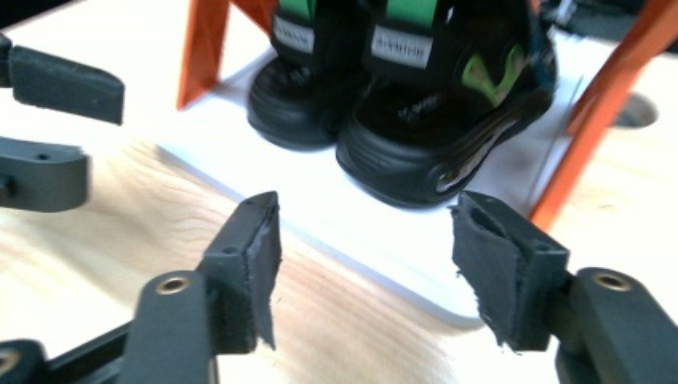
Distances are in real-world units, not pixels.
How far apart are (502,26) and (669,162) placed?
15.0 cm

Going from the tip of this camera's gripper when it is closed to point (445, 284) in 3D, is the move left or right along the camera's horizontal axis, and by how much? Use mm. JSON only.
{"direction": "right", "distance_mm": 39}

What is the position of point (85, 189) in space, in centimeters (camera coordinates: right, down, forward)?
(-9.2, -0.1, 12.5)

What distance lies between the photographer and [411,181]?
16.7cm

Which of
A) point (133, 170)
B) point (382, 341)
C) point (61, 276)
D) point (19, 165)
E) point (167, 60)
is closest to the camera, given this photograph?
point (19, 165)

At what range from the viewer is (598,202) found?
0.193 metres

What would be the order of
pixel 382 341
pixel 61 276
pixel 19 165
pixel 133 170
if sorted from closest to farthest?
pixel 19 165 → pixel 382 341 → pixel 61 276 → pixel 133 170

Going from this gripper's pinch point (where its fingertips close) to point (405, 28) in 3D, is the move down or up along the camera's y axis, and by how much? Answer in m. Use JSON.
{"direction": "up", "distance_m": 0.072}

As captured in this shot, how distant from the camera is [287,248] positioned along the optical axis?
0.609 ft

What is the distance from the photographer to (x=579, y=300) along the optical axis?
0.063 meters

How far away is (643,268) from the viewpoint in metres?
0.168

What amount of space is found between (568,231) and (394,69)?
0.418 feet

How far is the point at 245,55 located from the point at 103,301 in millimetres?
219

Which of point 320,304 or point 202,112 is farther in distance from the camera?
point 202,112

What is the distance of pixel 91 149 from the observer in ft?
0.803

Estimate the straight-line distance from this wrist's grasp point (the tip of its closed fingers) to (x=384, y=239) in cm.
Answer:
6.6

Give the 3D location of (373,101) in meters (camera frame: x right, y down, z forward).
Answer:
(0.019, -0.049, 0.190)

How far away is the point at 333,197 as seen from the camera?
19.4 cm

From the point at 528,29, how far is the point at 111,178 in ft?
0.839

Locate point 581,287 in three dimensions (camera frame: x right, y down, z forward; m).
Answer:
(0.045, 0.018, 0.064)

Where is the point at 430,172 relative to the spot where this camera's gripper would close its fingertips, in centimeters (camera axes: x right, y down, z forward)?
(3.5, -1.6, 5.2)

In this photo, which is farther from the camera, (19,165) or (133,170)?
(133,170)

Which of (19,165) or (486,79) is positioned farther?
(486,79)

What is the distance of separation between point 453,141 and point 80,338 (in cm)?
19.9

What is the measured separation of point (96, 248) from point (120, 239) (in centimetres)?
1.3

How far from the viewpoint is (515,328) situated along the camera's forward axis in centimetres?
7.4

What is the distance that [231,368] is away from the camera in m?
0.150
